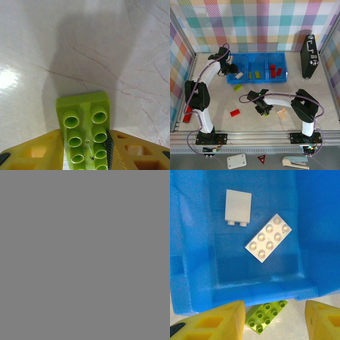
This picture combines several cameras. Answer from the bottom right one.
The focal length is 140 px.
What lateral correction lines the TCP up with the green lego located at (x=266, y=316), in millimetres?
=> It comes to 12 mm left.
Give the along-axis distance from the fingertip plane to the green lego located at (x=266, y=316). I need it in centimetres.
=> 7.5 cm or so.
